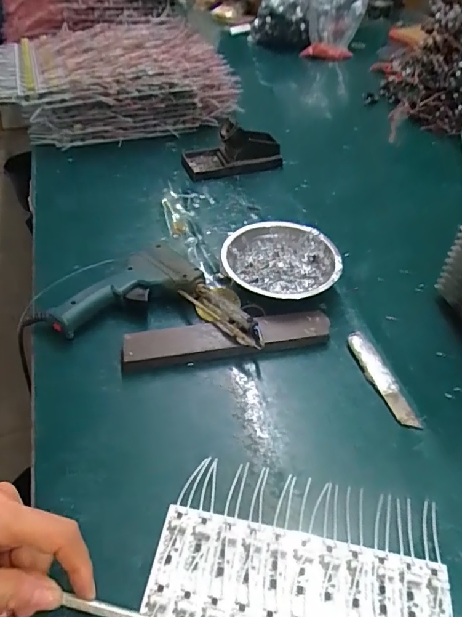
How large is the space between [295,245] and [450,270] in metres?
0.167

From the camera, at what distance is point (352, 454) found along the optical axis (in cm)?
36.7

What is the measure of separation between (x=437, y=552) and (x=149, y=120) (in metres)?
0.707

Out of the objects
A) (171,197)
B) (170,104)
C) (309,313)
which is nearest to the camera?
(309,313)

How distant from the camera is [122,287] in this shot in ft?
1.525

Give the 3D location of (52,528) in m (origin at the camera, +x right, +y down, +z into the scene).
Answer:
(-0.108, 0.133, 0.274)

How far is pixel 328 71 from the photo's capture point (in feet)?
3.387

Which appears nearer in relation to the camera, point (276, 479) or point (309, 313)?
point (276, 479)

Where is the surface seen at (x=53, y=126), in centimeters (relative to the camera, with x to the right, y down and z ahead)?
(-30.6, -31.4, 77.6)

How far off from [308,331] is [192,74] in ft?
1.616

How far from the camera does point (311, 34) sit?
38.65 inches

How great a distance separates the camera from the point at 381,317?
1.558 ft

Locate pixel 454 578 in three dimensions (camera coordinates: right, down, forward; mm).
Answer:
(152, 183, 306)

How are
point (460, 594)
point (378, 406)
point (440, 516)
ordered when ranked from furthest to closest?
1. point (378, 406)
2. point (440, 516)
3. point (460, 594)

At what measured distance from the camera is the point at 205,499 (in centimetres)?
33.5

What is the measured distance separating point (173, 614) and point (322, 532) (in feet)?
0.371

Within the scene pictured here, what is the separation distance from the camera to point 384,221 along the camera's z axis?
0.608m

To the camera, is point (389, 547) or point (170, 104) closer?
point (389, 547)

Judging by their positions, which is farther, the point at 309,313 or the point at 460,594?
the point at 309,313

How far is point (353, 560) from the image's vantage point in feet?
1.016

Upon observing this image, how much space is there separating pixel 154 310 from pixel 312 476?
9.03 inches

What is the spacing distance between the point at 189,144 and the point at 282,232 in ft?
1.014

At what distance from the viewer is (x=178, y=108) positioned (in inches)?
28.63
